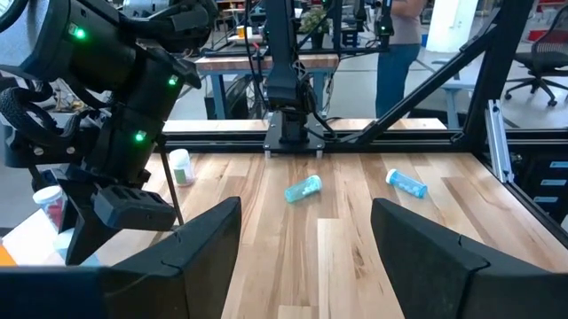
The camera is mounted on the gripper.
Suppose a robot drags the cap at (48, 194) a little to the left. Relative to the image, is that away from the centre or toward the centre?
(A) away from the centre
(B) toward the centre
=> A
If you're looking at the blue bottle at (397, 178) in the image and want to look at the cap at (48, 194) next, which way do you shift your gaze, left or right?
(A) left
(B) right
=> A
